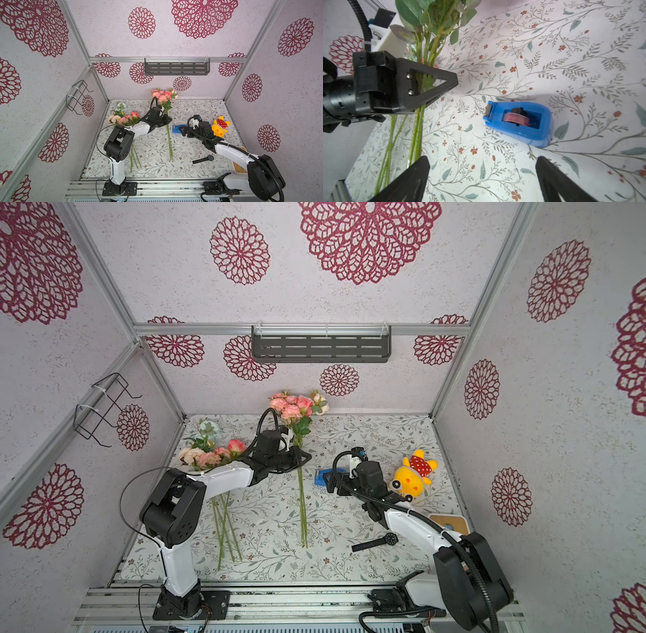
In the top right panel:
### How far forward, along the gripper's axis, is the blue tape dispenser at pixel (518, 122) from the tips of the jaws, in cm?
7.7 cm

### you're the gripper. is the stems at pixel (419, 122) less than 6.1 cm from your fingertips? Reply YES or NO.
NO

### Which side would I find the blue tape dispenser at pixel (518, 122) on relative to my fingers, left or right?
right

